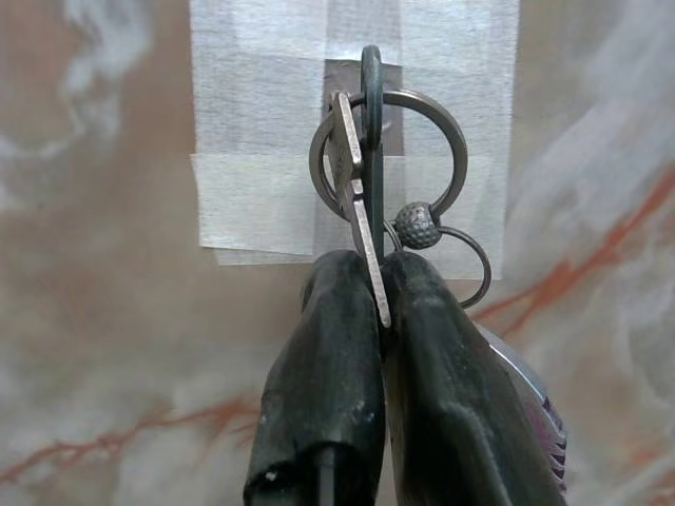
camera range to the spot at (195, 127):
11.5 cm.
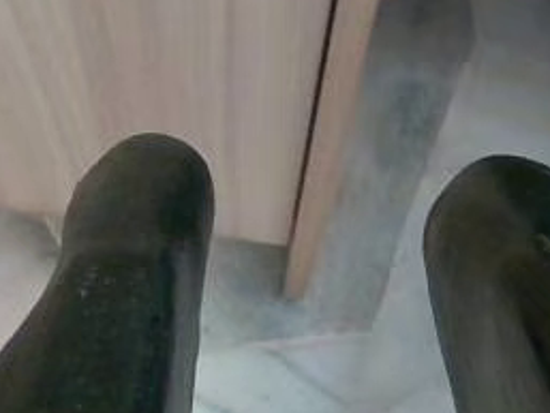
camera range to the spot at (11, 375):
6.3 cm.
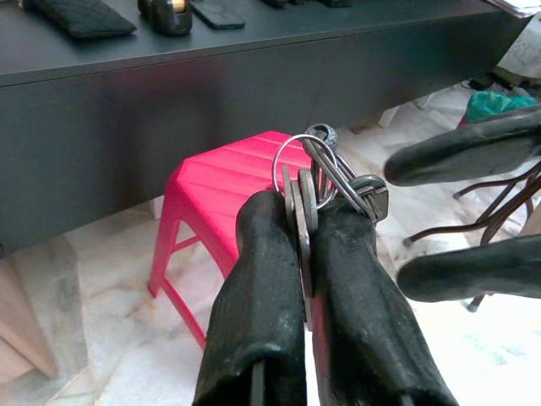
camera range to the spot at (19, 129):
48.0 cm.
